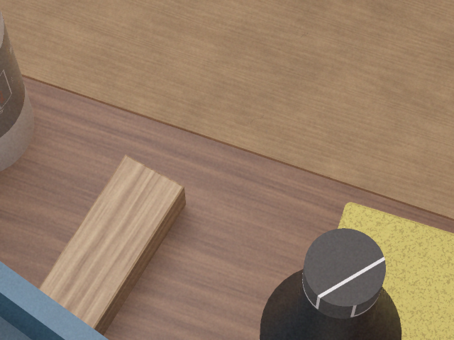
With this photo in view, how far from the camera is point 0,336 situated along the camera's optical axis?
2.580 ft

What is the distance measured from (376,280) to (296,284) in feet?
0.233

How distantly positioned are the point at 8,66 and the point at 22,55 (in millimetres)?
777

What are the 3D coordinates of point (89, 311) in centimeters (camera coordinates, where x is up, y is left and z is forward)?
(-7.1, 6.8, 76.4)

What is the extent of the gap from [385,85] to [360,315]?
3.074 ft

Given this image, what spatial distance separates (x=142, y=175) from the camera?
2.589ft

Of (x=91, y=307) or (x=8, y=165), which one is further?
(x=8, y=165)

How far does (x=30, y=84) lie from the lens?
84.0cm

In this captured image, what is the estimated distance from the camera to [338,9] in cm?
152.6

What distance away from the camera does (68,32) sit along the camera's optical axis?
4.985 feet

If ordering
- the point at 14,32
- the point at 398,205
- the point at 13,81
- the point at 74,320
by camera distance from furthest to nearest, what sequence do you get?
the point at 14,32
the point at 398,205
the point at 13,81
the point at 74,320

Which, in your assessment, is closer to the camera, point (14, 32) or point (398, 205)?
point (398, 205)

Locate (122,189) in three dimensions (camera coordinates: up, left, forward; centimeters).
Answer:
(-1.0, 5.4, 78.7)

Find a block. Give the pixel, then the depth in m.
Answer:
[114, 243], 0.776 m

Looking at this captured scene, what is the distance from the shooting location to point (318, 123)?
1.483 meters

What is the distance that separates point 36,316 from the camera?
0.716 m

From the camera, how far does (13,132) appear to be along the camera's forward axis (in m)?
0.794

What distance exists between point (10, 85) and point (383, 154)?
0.759 meters
